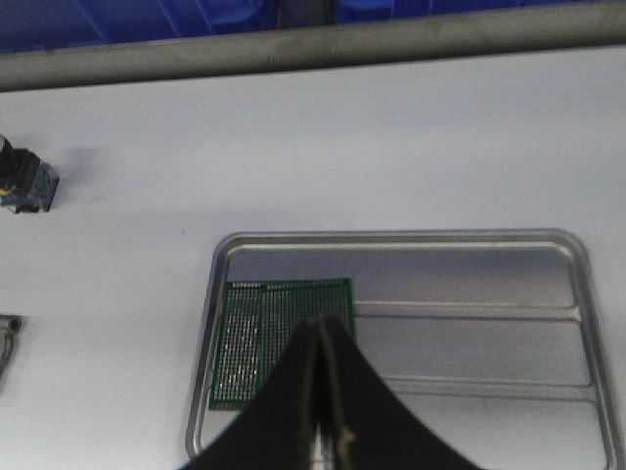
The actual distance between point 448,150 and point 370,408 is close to 28.8 centimeters.
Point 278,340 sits 28.8 centimeters from the camera.
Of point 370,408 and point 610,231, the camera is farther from point 610,231.
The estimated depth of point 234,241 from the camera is 31.9 centimeters.
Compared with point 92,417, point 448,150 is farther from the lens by 5.5 centimeters.
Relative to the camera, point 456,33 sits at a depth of 36.0 centimeters.
